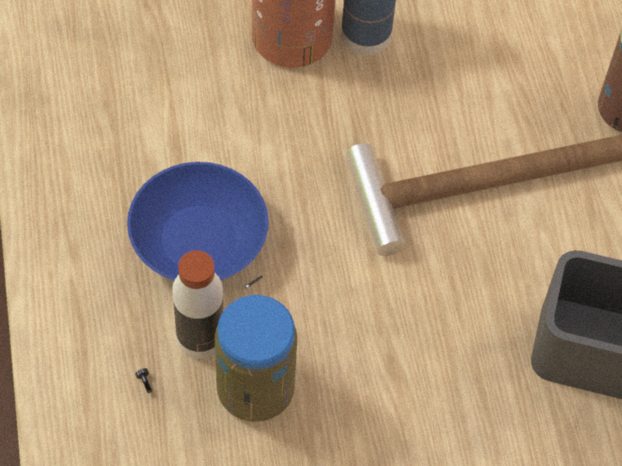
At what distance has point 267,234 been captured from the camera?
153.8 cm

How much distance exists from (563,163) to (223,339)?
1.344 feet

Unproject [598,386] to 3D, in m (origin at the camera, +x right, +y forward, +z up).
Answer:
(0.256, 1.456, -0.137)

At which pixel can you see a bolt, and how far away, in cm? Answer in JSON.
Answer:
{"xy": [143, 376], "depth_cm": 145.2}

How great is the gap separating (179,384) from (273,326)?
147 mm

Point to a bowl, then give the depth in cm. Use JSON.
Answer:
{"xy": [197, 218], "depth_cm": 153.9}

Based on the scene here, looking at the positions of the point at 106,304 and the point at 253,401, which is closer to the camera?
the point at 253,401

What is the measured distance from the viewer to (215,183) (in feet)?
5.057

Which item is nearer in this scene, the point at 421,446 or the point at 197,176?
the point at 421,446

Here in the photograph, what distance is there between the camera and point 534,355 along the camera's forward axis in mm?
1464

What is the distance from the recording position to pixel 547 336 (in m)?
1.414

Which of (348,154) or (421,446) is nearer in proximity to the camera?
(421,446)

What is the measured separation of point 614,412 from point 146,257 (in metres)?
0.444

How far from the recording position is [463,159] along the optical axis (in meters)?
1.587

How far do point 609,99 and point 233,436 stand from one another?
0.492 meters

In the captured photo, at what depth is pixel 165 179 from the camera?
1.532 metres

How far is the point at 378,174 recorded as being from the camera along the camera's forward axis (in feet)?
5.075

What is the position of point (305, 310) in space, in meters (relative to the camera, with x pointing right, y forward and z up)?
(-0.005, 1.500, -0.071)

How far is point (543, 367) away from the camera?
1457 millimetres
